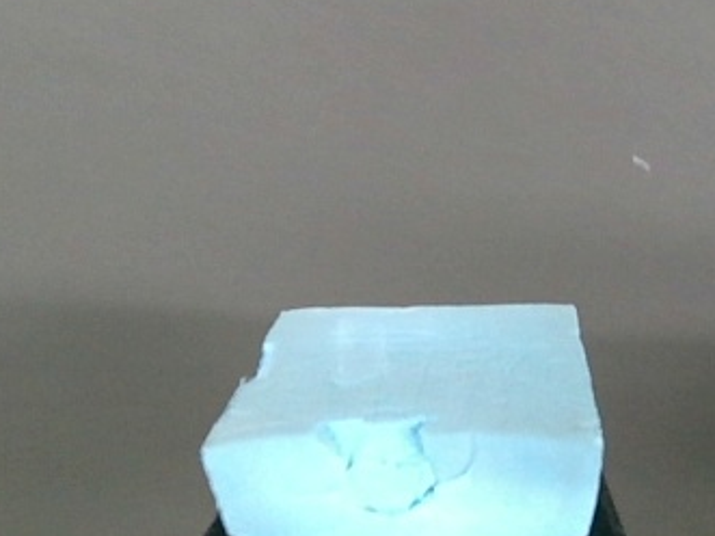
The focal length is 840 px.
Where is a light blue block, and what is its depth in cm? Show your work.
Location: (402, 467)
Endpoints: (224, 524), (589, 516)
Size in the image = sqrt((589 - 224)^2 + (524 - 516)^2) = 365 px
Real size: about 5.6 cm
Distance = focal length * real size / size in the image = 840 * 5.6 / 365 = 12.9 cm
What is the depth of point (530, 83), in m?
0.355
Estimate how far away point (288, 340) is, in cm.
15.6
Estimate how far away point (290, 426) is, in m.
0.123
